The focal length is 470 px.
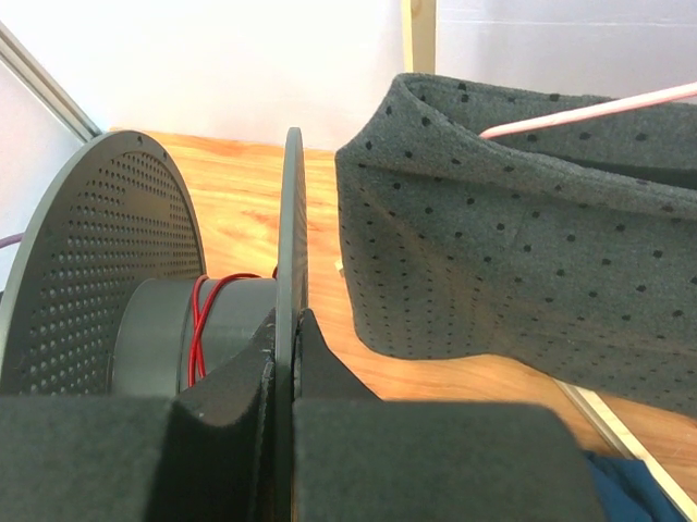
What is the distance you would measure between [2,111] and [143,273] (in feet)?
2.456

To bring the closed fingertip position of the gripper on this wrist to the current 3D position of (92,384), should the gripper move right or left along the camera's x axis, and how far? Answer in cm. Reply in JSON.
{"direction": "left", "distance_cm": 5.9}

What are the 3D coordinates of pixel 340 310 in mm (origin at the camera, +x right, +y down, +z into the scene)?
(-12, 65, 614)

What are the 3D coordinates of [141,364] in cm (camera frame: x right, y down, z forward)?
(-6.9, 3.5, 15.0)

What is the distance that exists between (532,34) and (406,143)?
0.342 m

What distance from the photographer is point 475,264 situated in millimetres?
283

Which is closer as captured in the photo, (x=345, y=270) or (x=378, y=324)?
(x=345, y=270)

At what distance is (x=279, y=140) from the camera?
74.0 cm

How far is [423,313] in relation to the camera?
17.26 inches

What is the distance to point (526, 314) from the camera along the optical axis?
31.8 centimetres

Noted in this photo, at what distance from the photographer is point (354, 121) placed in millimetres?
656

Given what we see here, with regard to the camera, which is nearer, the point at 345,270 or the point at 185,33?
the point at 345,270

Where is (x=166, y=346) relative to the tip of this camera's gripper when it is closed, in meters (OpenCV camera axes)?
(-0.044, 0.010, 0.005)

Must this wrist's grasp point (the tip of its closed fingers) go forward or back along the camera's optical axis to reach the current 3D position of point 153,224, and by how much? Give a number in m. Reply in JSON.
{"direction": "forward", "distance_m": 0.029}

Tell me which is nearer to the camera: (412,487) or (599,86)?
(412,487)

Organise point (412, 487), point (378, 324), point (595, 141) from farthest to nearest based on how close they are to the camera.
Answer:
point (378, 324) > point (595, 141) > point (412, 487)

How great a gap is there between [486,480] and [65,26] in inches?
31.44

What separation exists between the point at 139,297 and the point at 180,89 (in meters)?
0.622

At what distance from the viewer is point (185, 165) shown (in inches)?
30.20

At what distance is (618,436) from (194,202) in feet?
2.051

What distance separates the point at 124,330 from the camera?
0.502ft

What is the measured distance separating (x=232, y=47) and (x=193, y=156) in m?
0.241

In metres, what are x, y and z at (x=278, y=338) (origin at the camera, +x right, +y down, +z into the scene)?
(-0.017, 0.018, 0.109)

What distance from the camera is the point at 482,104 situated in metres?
0.222

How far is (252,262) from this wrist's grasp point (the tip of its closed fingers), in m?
0.532

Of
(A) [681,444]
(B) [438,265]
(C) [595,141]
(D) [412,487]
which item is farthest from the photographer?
(A) [681,444]

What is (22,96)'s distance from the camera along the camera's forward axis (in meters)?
0.722
